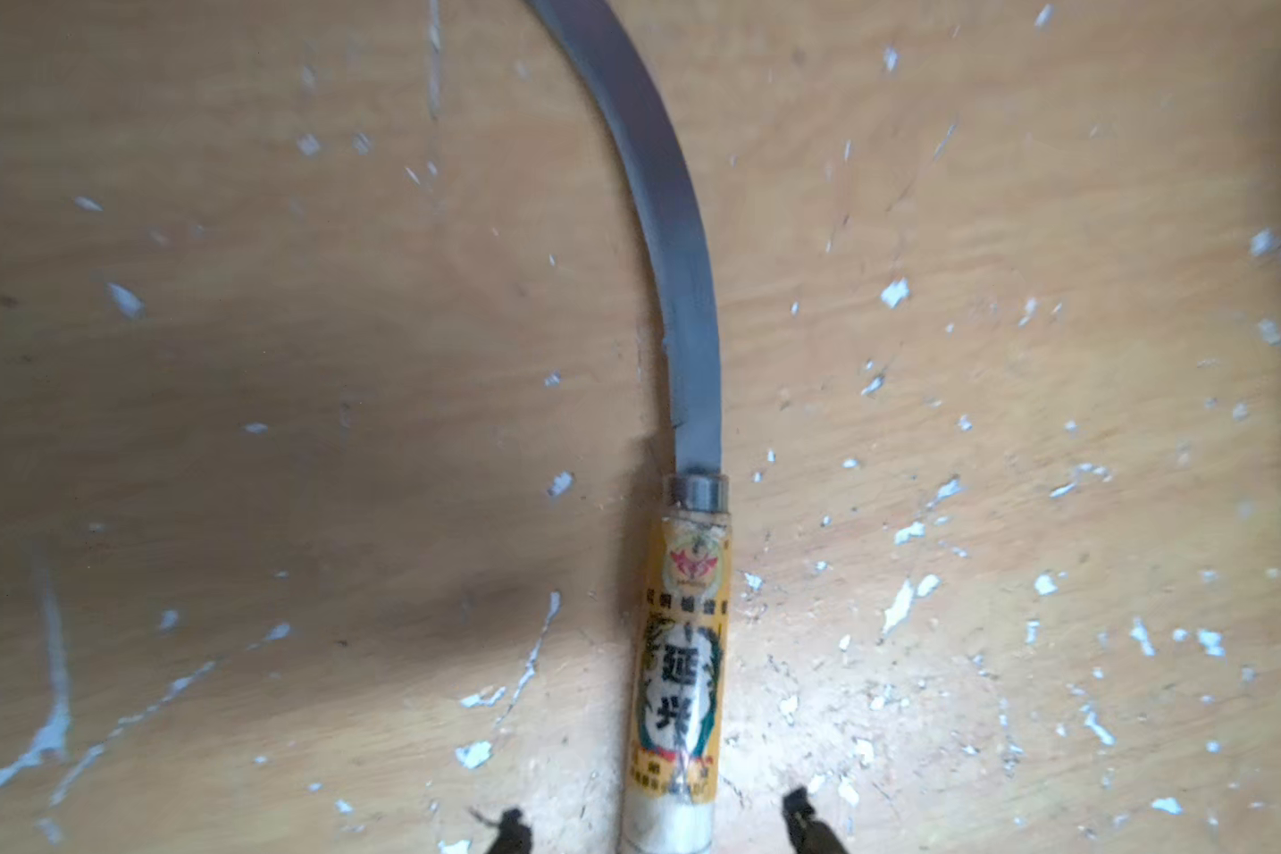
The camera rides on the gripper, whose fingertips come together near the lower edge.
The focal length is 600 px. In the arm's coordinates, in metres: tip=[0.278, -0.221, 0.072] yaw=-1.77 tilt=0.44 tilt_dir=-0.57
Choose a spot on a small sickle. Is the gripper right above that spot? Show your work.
Small sickle: at (681, 673)
Going straight down, the gripper lands at: (610, 695)
Gap right in the picture: about 0.015 m
Gap up in the picture: about 0.011 m
Picture right, in the arm's axes = (cos(yaw), sin(yaw)) = (cos(-1.77), sin(-1.77)) = (-0.198, -0.980)
Picture up, in the arm's axes = (-sin(yaw), cos(yaw)) = (0.980, -0.198)
Move = gap right * picture right + gap up * picture up = 0.015 * (-0.198, -0.980) + 0.011 * (0.980, -0.198) = (0.008, -0.017) m
Goal = tip + move = (0.278, -0.221) + (0.008, -0.017) = (0.286, -0.238) m
Length of the move = sqrt(0.008^2 + (-0.017)^2) = 0.019 m
Lined up (within 0.02 m)? 0.019 < 0.02, so yes
